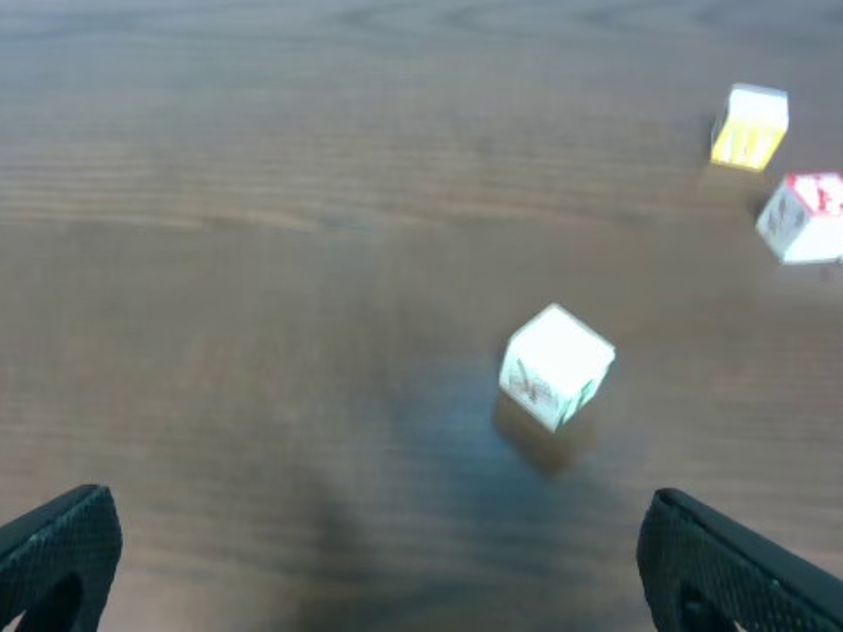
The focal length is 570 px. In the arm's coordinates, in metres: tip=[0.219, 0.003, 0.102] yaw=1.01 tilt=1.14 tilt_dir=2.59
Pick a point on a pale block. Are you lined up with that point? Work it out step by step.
Pale block: at (814, 220)
Going straight down, the gripper lands: below the image
Error right in the image ≈ 0.206 m
Error up in the image ≈ 0.171 m
Image right, in the arm's axes = (cos(yaw), sin(yaw)) = (cos(1.01), sin(1.01)) = (0.532, 0.847)
Image up, in the arm's axes = (-sin(yaw), cos(yaw)) = (-0.847, 0.532)
Move = error right × image right + error up × image up = 0.206 × (0.532, 0.847) + 0.171 × (-0.847, 0.532) = (-0.035, 0.265) m
Goal = tip + move = (0.219, 0.003) + (-0.035, 0.265) = (0.184, 0.268) m
Length of the move = √((-0.035)² + 0.265²) = 0.267 m
Lined up (within 0.02 m)? 0.267 ≥ 0.02, so no
